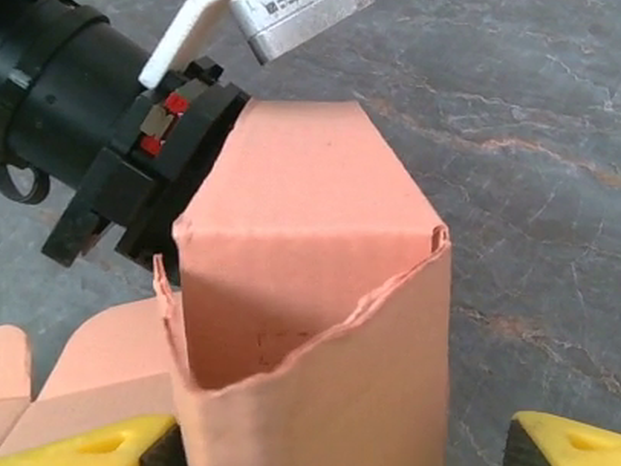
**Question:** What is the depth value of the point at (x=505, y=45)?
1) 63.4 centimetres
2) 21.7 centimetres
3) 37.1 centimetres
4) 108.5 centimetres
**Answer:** 3)

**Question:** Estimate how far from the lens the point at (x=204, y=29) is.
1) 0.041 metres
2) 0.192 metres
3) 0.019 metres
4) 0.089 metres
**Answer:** 2)

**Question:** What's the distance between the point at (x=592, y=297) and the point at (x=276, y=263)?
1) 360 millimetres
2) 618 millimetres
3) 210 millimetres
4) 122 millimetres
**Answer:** 3)

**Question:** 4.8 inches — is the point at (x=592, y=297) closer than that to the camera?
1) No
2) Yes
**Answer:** 1)

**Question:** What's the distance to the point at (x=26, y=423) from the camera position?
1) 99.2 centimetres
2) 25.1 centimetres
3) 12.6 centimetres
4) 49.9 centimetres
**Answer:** 2)

